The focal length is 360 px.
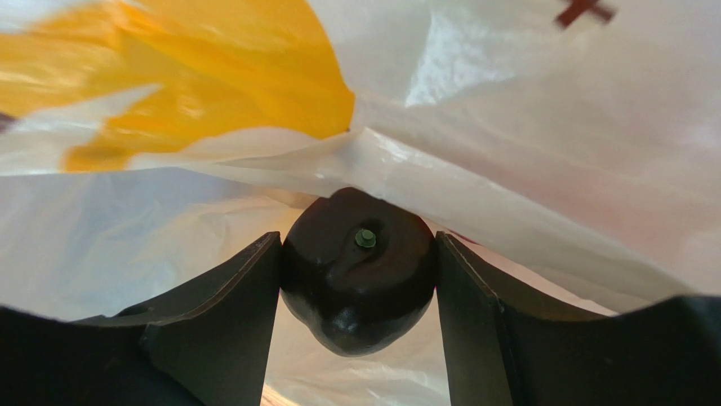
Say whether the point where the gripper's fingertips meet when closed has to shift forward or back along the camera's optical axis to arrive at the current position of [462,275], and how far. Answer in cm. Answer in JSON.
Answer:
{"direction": "back", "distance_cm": 4.5}

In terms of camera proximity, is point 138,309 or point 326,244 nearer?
point 138,309

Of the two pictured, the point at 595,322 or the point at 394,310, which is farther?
the point at 394,310

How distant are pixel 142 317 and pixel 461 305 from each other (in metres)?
0.079

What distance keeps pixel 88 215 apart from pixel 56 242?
37 millimetres

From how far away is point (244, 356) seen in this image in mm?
103

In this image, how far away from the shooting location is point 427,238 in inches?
5.67

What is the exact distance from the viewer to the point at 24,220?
0.276 metres

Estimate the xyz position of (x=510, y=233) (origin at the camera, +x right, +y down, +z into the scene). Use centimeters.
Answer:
(8.1, 1.7, 19.1)

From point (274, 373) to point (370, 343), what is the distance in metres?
0.194

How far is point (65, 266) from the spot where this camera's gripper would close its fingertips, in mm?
266

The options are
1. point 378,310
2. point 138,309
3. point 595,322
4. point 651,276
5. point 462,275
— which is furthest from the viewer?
point 651,276

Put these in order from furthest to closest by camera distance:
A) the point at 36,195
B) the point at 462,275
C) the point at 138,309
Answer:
the point at 36,195 → the point at 462,275 → the point at 138,309

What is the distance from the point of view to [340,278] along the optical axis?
5.14 inches

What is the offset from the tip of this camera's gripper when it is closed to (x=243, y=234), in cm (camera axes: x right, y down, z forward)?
(-8.0, 0.6, 10.9)

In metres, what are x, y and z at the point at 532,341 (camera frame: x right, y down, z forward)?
(0.030, 0.024, 0.061)

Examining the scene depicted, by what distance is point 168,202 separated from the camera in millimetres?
262

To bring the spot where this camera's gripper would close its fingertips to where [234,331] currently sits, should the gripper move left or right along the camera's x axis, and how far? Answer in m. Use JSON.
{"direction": "left", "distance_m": 0.031}

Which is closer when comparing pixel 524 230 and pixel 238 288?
pixel 238 288

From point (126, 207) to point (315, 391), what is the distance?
202mm

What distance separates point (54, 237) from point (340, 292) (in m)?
0.274

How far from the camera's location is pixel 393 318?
134 millimetres

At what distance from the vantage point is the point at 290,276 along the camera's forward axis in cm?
14.0

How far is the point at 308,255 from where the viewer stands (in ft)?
0.444

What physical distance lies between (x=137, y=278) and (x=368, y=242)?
22.7 cm

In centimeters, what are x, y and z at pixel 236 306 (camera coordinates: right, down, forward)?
(-3.1, 2.7, 9.5)

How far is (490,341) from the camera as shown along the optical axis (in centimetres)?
8.1
